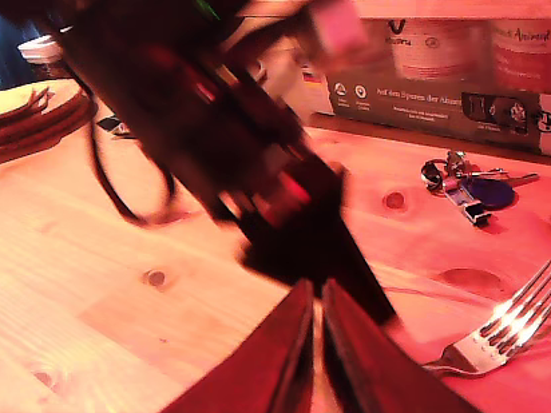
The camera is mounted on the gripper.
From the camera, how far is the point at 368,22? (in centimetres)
Approx. 55.4 centimetres.
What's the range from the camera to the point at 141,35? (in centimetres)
Approx. 25.9 centimetres.
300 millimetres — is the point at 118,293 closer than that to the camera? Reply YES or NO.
NO.
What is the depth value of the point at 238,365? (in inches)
Approx. 3.7 inches.
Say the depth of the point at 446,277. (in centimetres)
Approx. 39.3 centimetres.
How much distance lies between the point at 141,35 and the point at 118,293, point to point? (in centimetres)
Approx. 25.4 centimetres.
